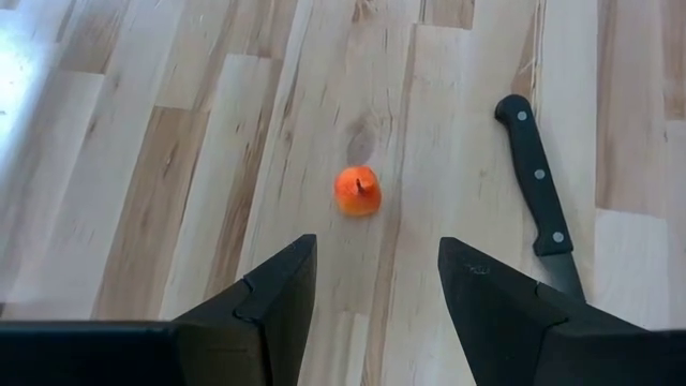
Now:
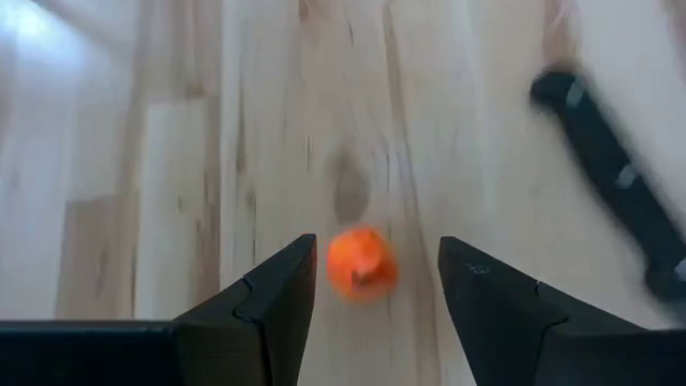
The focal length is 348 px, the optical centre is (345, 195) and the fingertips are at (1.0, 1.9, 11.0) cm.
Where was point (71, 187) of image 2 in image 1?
[159, 96]
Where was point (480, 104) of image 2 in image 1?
[461, 109]
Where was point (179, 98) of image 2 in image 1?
[252, 54]
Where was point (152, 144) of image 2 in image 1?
[225, 82]
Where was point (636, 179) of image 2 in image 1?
[546, 177]
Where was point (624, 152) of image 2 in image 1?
[546, 160]
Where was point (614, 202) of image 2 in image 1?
[529, 189]
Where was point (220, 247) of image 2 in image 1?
[260, 162]
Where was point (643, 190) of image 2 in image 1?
[550, 185]
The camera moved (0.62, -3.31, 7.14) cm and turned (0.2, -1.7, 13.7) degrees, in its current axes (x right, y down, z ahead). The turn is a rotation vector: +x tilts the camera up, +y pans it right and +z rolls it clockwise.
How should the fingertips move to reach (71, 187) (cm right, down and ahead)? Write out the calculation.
In image 1: (159, 96)
Lens distortion: small
Without the rotation = (159, 96) rotated by (-0.2, 1.7, -13.7) degrees = (155, 144)
Parallax in x = 155 − 71 = 84 px
Pixels from centre = 155 − 345 = -190 px
Depth = (focal length × move right − pixels from centre × move ahead) / parallax = (348 × 0.62 − (-190) × 7.14) / 84 = (215.76 − (-1356.6)) / 84 = 1572.36 / 84 = 18.7 cm
Right of the camera ≈ -14.9 cm
Down from the camera ≈ -0.5 cm
Offset = (right, down, depth) − fingertips = (-14.9, -0.5, 18.7) − (1.0, 1.9, 11.0) = (-15.9, -2.4, 7.7) cm
Between the fingers? no
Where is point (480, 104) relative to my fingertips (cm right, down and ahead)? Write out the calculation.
In image 1: (461, 109)
Lens distortion: small
Without the rotation = (461, 109) rotated by (-0.2, 1.7, -13.7) degrees = (449, 83)
Parallax in x = 449 − 480 = -31 px
Pixels from centre = 449 − 345 = 104 px
Depth = (focal length × move right − pixels from centre × move ahead) / parallax = (348 × 0.62 − 104 × 7.14) / (-31) = (215.76 − 742.56) / (-31) = -526.8 / (-31) = 17.0 cm
Right of the camera = (x − centre x) × depth / focal length = (480 − 345) × 17.0 / 348 = 6.6 cm
Down from the camera = (y − centre y) × depth / focal length = (104 − 195) × 17.0 / 348 = -4.4 cm
Offset = (right, down, depth) − fingertips = (6.6, -4.4, 17.0) − (1.0, 1.9, 11.0) = (5.6, -6.3, 6.0) cm
Between the fingers? no
